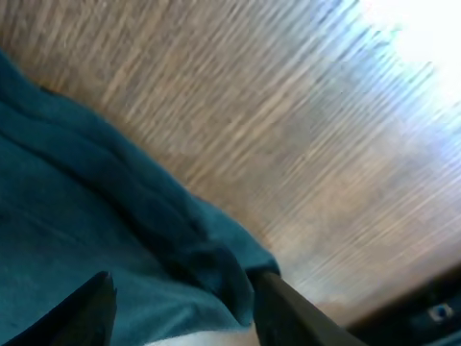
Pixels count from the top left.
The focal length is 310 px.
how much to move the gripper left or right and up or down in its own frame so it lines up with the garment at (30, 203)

5.0 centimeters left and 2.0 centimeters up

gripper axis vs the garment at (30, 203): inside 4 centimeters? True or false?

False

